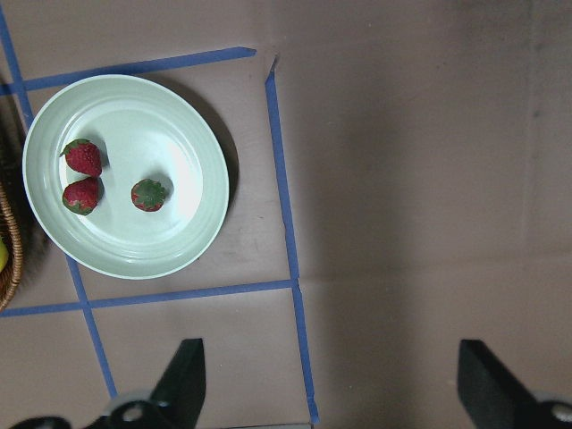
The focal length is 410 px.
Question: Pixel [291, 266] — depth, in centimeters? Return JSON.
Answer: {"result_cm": 43.9}

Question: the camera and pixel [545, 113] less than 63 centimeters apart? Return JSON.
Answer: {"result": true}

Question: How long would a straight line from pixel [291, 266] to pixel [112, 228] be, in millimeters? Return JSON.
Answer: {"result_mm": 191}

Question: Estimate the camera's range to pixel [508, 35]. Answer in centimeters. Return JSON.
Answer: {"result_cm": 36.9}

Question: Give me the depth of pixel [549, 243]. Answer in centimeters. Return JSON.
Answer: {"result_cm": 42.2}

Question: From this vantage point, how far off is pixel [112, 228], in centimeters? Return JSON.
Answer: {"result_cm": 43.0}

